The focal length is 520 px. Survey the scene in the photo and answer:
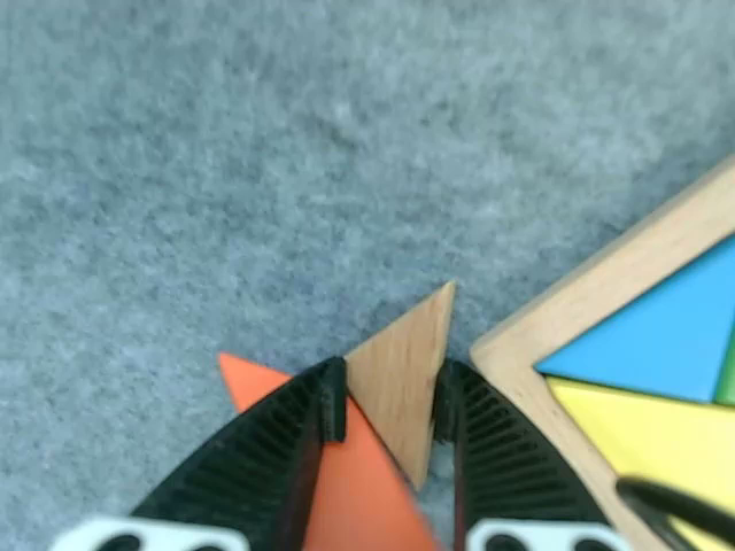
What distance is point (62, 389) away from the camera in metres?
0.131

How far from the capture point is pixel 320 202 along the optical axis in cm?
10.9

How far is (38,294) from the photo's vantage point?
0.414 ft

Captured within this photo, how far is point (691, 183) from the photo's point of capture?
0.098 metres

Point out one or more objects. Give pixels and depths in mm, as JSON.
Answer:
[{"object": "yellow triangle", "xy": [643, 436], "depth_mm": 109}, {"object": "tan wooden triangle", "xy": [404, 350], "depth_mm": 114}, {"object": "orange parallelogram", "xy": [357, 488], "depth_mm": 117}]

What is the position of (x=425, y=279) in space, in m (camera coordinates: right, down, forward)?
(0.009, 0.001, 0.109)

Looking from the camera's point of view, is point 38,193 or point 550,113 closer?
point 550,113

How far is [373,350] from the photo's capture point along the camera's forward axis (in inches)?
4.54

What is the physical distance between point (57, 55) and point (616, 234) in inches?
4.81

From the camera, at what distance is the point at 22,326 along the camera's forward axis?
0.129 meters

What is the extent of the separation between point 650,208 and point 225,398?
102 millimetres

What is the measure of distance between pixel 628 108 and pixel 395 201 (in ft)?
0.153

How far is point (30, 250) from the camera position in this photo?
12.4 centimetres

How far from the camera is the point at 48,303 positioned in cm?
12.6

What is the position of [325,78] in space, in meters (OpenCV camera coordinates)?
(-0.011, -0.039, 0.102)

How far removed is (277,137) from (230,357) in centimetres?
5.1

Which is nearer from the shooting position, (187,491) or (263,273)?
(187,491)

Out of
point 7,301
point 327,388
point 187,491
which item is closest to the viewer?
point 187,491
